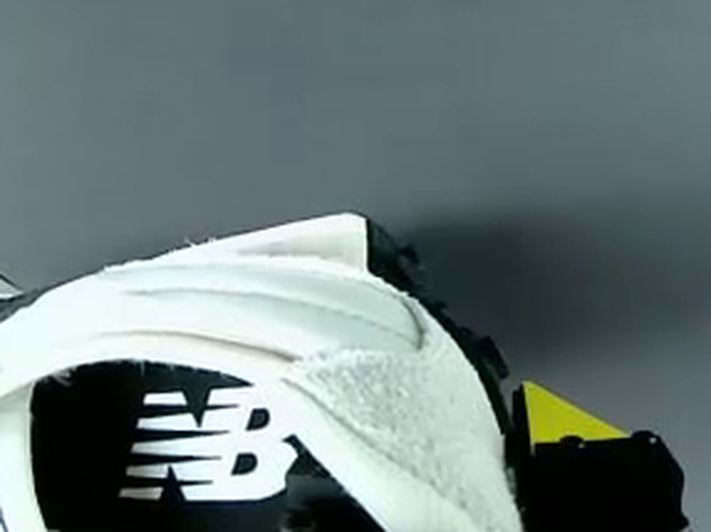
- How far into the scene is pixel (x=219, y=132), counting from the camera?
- 11.2 inches.
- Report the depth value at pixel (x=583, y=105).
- 10.1 inches.
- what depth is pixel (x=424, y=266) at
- 11.2 inches.
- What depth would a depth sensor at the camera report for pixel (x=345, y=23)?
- 10.4 inches.
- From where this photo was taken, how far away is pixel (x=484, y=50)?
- 10.2 inches.
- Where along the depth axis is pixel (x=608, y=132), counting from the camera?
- 10.2 inches.
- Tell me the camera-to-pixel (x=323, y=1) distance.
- 10.4 inches.
